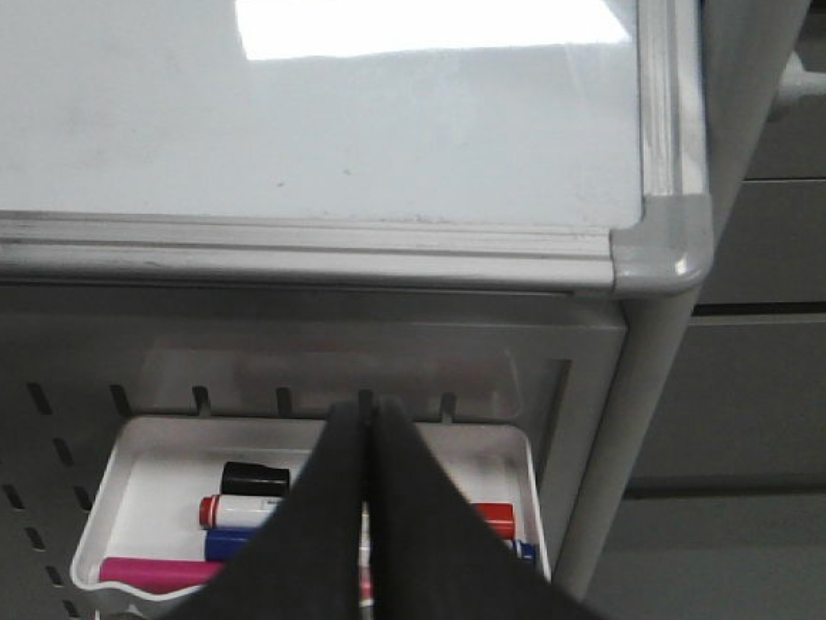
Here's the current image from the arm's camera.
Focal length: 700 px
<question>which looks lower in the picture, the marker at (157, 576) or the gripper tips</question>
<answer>In the picture, the marker at (157, 576) appears lower than the gripper tips.</answer>
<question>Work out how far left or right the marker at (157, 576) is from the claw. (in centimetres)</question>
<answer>About 9.1 cm left, I think.</answer>
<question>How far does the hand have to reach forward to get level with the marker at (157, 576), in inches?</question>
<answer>That'd be 5.2 in.</answer>
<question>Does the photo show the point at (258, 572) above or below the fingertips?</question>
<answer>The point at (258, 572) appears below the fingertips in the photo.</answer>
